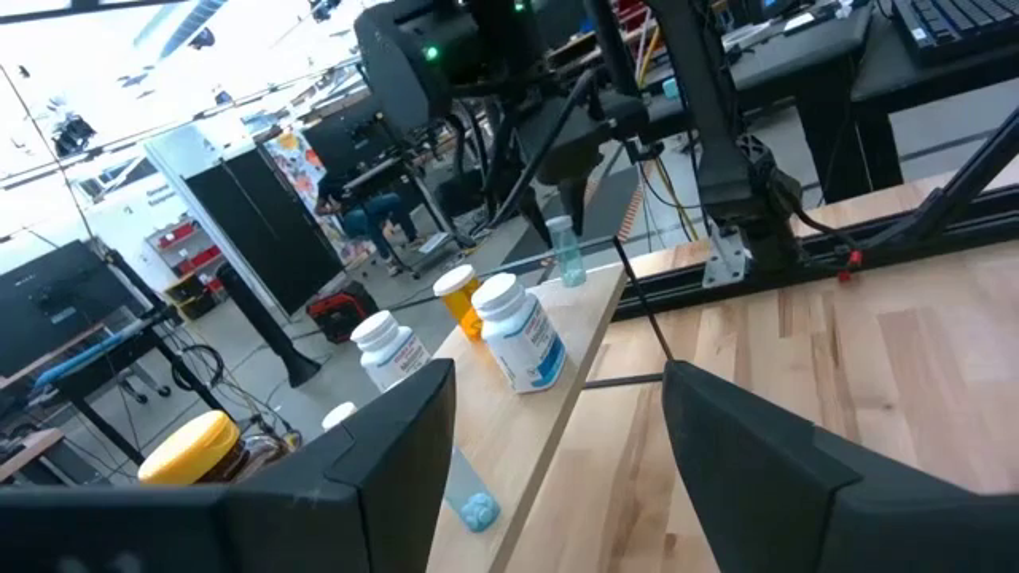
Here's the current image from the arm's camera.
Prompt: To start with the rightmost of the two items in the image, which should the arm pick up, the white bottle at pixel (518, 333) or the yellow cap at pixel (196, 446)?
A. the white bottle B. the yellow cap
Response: A

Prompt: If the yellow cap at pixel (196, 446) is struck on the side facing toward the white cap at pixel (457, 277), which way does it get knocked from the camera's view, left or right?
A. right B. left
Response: B

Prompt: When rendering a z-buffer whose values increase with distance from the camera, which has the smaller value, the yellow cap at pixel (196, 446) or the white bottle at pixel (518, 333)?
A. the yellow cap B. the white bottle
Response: A

